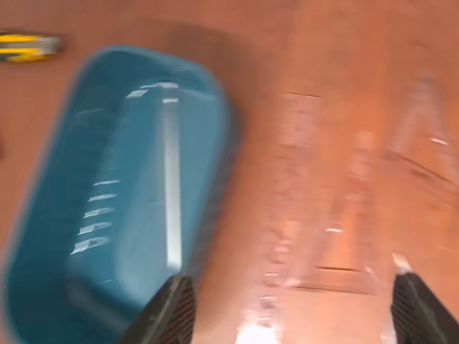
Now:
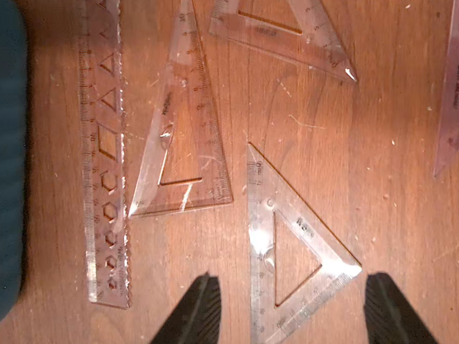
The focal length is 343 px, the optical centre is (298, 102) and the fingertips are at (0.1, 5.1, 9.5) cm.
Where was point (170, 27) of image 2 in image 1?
[349, 155]
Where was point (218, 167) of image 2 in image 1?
[369, 264]
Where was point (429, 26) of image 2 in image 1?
out of view
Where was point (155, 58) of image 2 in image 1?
[333, 173]
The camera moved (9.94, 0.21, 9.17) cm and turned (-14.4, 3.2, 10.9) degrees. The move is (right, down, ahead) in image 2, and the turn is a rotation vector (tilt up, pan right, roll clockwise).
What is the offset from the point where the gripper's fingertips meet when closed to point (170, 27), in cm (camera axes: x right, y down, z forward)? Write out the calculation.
Match in image 1: (349, 155)
Lens distortion: small
With the camera's turn undone = (349, 155) rotated by (14.4, -3.2, -10.9) degrees = (330, 60)
Shift in x = 330 - 170 = 160 px
Pixels from centre = 330 - 298 = 32 px
Depth = (focal length × move right - pixels from centre × move ahead) / shift = (343 × 9.94 - 32 × 9.17) / 160 = (3409.42 - 293.44) / 160 = 3115.98 / 160 = 19.5 cm
Right of the camera ≈ -7.2 cm
Down from the camera ≈ -4.0 cm
From the fingertips = (right, down, depth) - fingertips = (-7.2, -4.0, 19.5) - (0.1, 5.1, 9.5) = (-7.3, -9.1, 10.0) cm
Is that point where the fingertips would close? no
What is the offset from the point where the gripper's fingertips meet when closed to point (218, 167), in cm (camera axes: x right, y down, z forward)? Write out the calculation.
Match in image 1: (369, 264)
Lens distortion: small
With the camera's turn undone = (369, 264) rotated by (14.4, -3.2, -10.9) degrees = (364, 154)
Shift in x = 364 - 218 = 146 px
Pixels from centre = 364 - 298 = 66 px
Depth = (focal length × move right - pixels from centre × move ahead) / shift = (343 × 9.94 - 66 × 9.17) / 146 = (3409.42 - 605.22) / 146 = 2804.2 / 146 = 19.2 cm
Right of the camera ≈ -4.5 cm
Down from the camera ≈ 3.4 cm
From the fingertips = (right, down, depth) - fingertips = (-4.5, 3.4, 19.2) - (0.1, 5.1, 9.5) = (-4.6, -1.7, 9.7) cm
Is that point where the fingertips would close? no
